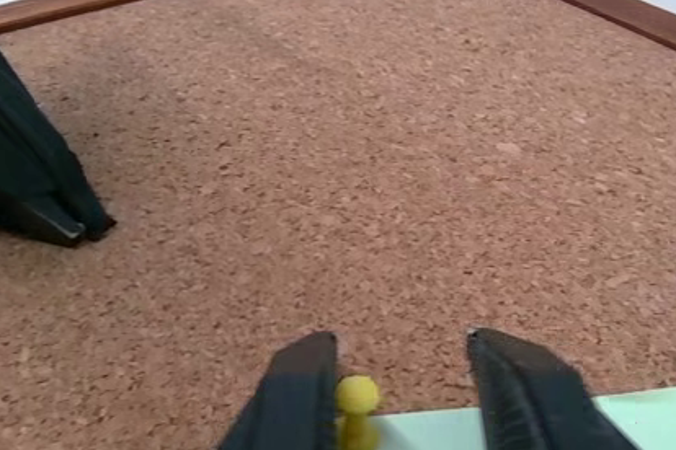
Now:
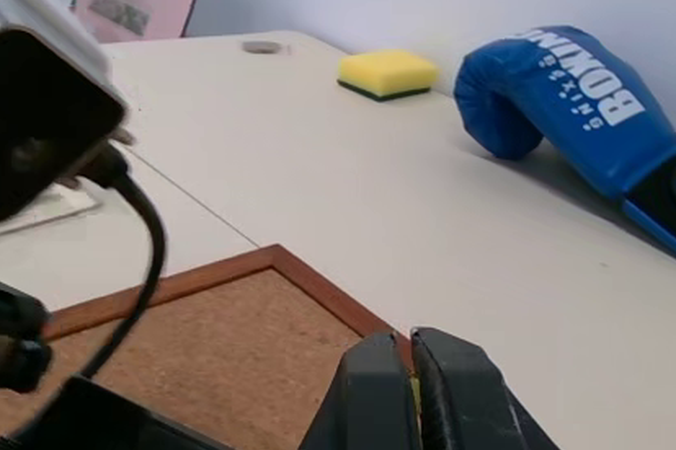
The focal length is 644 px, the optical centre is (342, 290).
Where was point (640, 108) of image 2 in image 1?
out of view
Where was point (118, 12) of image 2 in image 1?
out of view
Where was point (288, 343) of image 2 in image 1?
out of view
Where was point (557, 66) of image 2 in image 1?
out of view
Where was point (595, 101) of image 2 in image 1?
out of view
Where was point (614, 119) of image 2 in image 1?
out of view
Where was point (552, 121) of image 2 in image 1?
out of view
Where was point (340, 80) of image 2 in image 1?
out of view
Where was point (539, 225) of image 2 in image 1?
out of view
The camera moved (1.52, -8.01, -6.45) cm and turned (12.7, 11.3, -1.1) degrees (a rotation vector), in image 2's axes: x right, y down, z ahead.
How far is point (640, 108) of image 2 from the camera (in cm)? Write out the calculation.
Match in image 1: out of view, so can't triangulate
Depth ≈ 52.9 cm
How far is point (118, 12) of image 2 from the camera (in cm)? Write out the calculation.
Match in image 1: out of view, so can't triangulate
Depth ≈ 101.1 cm
